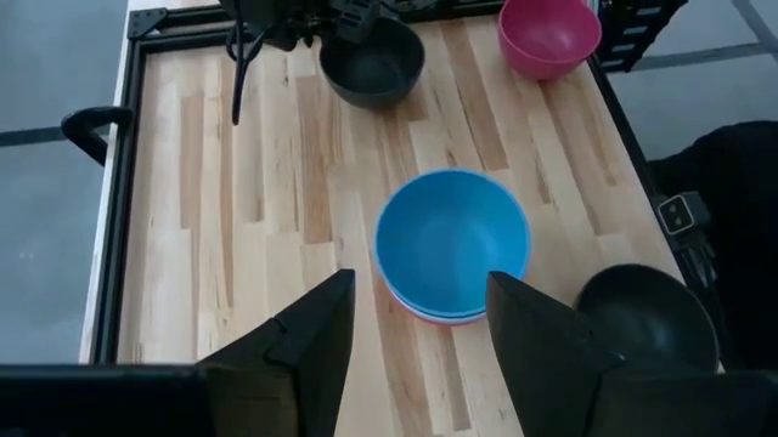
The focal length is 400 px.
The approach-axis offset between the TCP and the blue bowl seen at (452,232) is 31.3 centimeters.
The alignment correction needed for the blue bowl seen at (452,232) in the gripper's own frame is 5.7 centimeters right and 10.5 centimeters down.
